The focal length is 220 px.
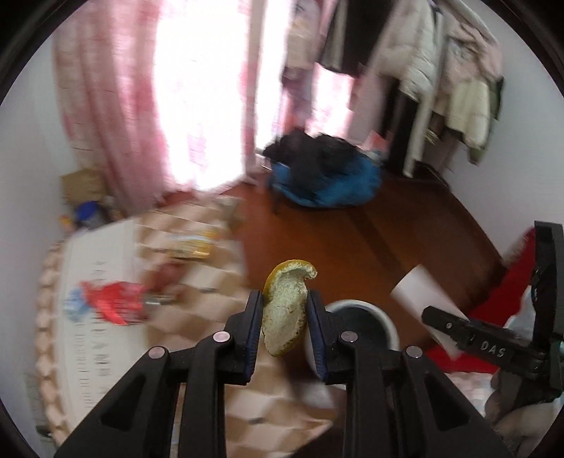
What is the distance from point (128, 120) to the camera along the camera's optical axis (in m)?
0.612

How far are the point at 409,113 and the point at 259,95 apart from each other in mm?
711

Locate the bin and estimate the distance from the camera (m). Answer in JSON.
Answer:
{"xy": [367, 319], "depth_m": 0.586}

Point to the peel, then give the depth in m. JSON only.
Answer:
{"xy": [284, 314], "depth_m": 0.121}

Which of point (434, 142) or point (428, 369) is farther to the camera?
point (434, 142)

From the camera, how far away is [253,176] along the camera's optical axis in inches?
49.72

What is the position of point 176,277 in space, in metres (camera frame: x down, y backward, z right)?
(0.073, -0.370, -0.202)

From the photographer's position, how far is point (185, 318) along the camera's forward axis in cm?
33.0

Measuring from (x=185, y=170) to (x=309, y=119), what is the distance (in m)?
0.703

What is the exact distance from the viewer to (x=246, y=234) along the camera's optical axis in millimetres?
1004

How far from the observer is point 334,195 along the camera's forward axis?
3.413 feet

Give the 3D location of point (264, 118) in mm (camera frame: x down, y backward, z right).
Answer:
(-597, -955, -97)

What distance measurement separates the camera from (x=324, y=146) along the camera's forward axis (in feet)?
3.224

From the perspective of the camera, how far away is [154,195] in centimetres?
96.8

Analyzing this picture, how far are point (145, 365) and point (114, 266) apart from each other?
44.3 centimetres

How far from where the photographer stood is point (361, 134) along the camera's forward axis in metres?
0.879

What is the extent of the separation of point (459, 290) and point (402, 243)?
0.469 metres

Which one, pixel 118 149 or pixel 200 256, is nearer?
pixel 200 256

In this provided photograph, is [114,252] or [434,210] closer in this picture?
[114,252]
